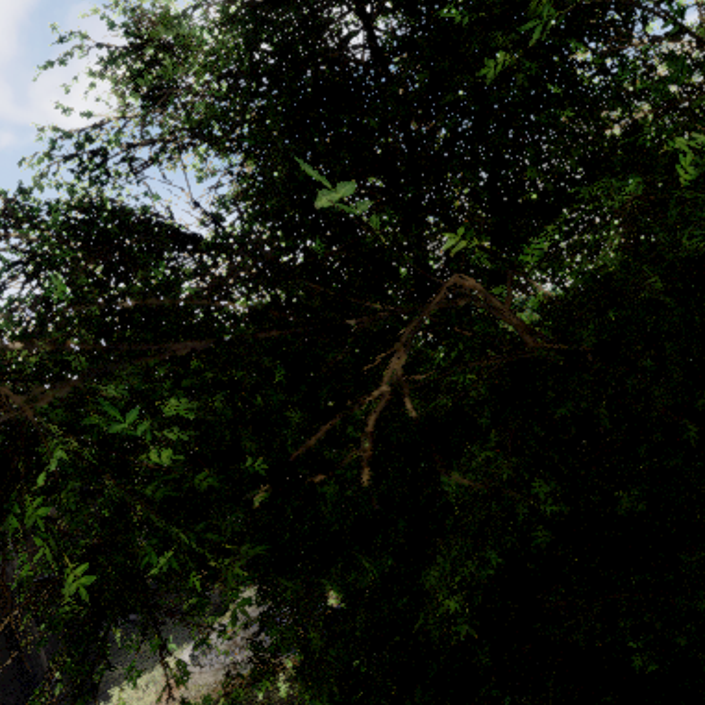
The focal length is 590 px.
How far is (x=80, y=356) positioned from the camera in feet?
8.14

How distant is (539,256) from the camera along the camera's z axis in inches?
102

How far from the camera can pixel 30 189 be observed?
5.86m

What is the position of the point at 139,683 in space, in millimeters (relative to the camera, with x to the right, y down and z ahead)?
(-6995, 11123, 21381)

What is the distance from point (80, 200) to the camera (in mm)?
5349

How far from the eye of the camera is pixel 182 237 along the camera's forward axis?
6.56 metres

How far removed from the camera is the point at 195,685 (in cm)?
1954

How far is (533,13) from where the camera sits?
2.12 meters

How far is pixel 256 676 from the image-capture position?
5.10m

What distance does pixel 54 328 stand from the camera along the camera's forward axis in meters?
3.11
